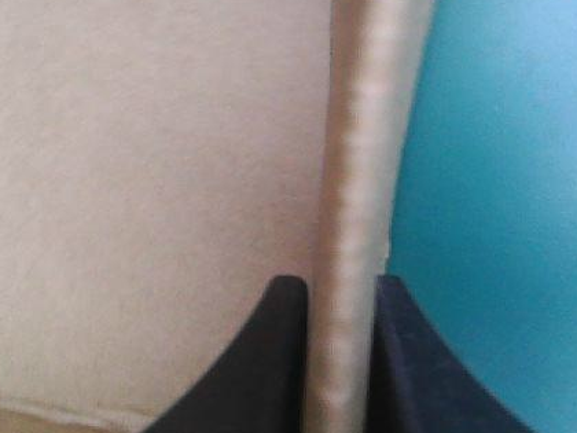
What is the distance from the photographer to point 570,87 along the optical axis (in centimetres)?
15.0

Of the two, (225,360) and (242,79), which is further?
(242,79)

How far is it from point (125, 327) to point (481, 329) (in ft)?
0.291

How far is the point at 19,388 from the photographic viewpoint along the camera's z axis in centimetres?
18.8

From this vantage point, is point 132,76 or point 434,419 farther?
point 132,76

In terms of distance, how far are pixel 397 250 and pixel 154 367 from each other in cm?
6.8

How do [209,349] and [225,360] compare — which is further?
[209,349]

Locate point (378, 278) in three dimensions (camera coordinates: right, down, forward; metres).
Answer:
(0.016, 0.011, 0.118)

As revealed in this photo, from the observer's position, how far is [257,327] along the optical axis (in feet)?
0.328

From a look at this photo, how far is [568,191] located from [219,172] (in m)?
0.083

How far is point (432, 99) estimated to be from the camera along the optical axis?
0.159m

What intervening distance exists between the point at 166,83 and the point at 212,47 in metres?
0.015

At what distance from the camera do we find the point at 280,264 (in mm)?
169

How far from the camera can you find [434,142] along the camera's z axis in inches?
6.31

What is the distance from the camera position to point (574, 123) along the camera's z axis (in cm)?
15.1

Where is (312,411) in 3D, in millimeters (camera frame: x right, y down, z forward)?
(4, 30, 110)

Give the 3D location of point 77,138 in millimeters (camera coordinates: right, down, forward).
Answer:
(-54, -20, 178)

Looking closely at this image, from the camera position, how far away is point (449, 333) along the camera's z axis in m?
0.166

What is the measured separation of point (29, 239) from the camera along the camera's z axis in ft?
0.604

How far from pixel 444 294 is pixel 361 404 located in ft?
0.200
